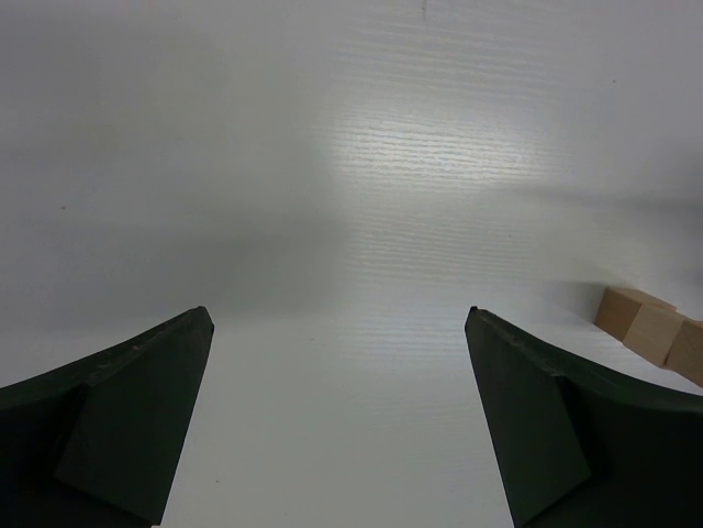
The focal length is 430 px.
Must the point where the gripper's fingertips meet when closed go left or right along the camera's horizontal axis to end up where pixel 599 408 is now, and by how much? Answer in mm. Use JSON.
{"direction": "right", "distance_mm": 47}

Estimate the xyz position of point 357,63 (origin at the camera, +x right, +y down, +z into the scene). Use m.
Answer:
(0.001, -0.104, 0.222)

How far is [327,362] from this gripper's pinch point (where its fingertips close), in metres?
0.129

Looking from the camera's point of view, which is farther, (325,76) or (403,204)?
(403,204)

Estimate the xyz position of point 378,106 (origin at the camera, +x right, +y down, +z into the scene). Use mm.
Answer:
(12, -85, 230)

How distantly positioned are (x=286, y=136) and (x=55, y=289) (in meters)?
0.148

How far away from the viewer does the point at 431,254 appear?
26.1 cm

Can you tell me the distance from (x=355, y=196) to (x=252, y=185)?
5.7cm

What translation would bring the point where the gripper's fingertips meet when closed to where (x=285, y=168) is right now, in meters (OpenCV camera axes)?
(-0.031, -0.070, 0.081)

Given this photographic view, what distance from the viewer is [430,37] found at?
0.224 metres

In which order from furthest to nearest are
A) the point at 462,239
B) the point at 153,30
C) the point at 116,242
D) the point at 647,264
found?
the point at 647,264, the point at 462,239, the point at 116,242, the point at 153,30

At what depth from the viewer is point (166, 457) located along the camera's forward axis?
116 mm

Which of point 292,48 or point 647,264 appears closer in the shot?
point 292,48

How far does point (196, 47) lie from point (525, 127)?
0.182m

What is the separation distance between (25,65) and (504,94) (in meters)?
0.240

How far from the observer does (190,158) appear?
221mm

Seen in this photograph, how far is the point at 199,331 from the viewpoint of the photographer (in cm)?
14.1

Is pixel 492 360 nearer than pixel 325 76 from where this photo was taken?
Yes

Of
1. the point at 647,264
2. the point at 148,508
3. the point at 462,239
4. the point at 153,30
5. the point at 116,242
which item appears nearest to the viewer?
the point at 148,508

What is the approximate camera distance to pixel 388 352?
27.6 cm

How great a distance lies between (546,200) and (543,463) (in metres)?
0.207

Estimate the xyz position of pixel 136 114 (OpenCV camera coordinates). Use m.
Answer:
(-0.108, -0.074, 0.210)

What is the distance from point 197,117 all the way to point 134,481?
0.172m

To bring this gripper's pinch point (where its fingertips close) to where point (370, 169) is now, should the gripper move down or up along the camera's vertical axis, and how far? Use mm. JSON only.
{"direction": "up", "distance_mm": 71}

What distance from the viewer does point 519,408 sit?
0.343ft

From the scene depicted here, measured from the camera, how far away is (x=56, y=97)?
20.2cm

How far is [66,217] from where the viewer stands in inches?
8.58
